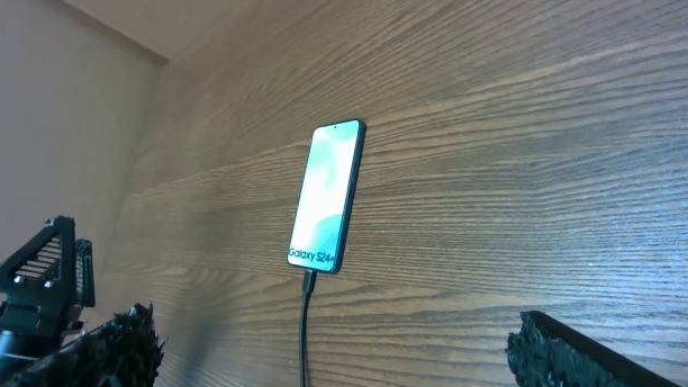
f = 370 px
- the surface at (x=282, y=282) → the surface at (x=543, y=77) length (inches): 12.2
- distance camera to the surface at (x=24, y=324) (inches): 12.3
- the surface at (x=98, y=361) depth estimate (inches): 2.8
